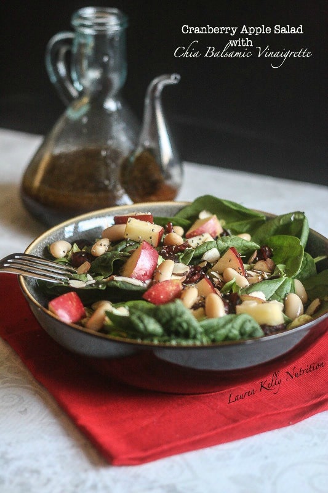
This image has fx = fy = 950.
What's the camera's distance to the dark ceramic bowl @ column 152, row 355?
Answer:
21.4 inches
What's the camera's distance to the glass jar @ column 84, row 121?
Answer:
33.4 inches
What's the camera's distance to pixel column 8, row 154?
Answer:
43.1 inches
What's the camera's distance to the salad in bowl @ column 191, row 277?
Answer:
25.1 inches
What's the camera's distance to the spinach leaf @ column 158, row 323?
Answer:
22.0 inches
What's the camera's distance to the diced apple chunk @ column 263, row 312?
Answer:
22.9 inches
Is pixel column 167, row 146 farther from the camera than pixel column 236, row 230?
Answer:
yes
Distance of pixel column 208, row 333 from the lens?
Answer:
21.9 inches
